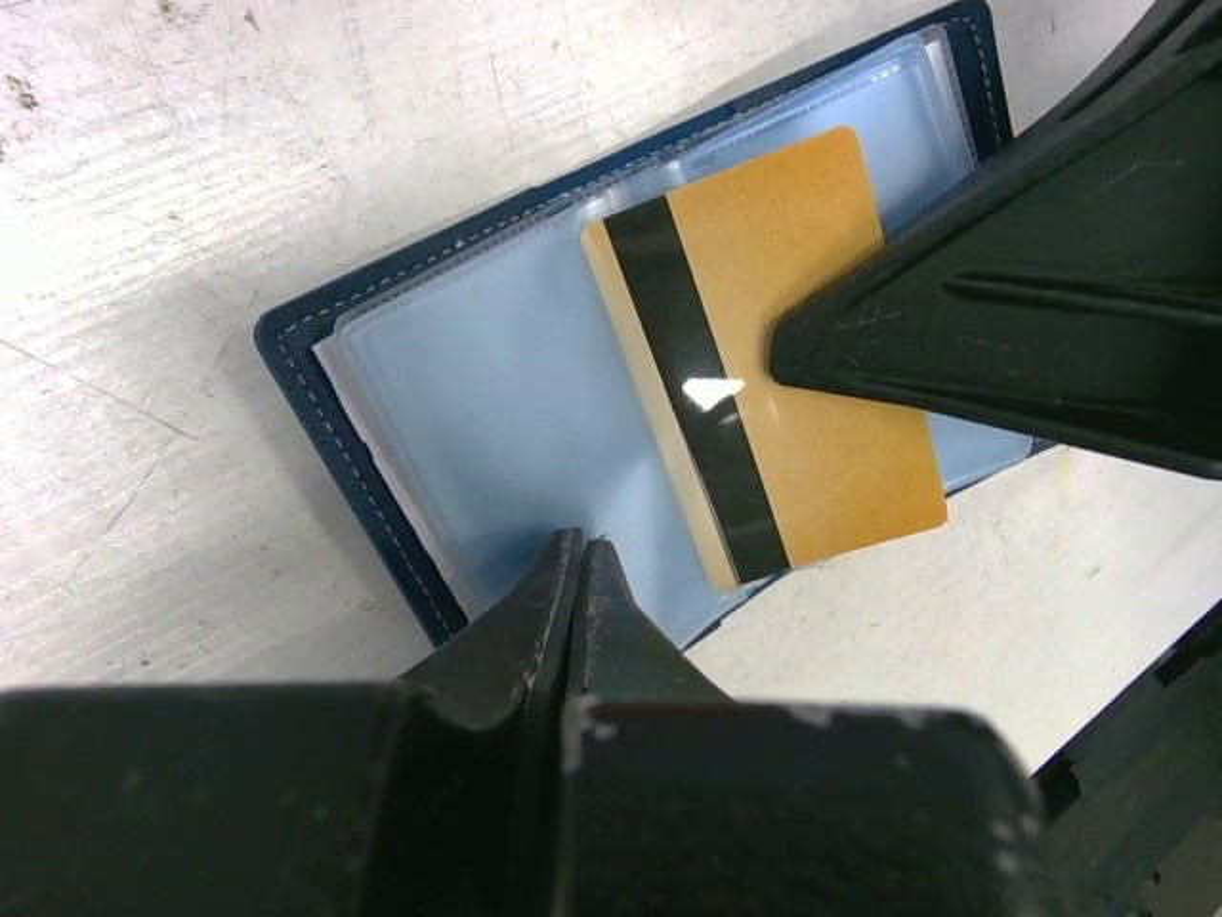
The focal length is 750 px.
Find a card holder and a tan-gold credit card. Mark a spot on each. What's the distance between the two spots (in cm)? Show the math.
Card holder: pixel (291, 333), depth ≈ 12.4 cm
Tan-gold credit card: pixel (791, 476), depth ≈ 15.5 cm
Offset across the image ≈ 9.4 cm
Depth offset = 15.5 - 12.4 = 3.1 cm
Total distance = √(offset across the image² + depth offset²) = √(9.4² + 3.1²) = 9.9 cm
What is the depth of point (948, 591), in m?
0.214
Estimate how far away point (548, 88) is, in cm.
13.9
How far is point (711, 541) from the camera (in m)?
0.161
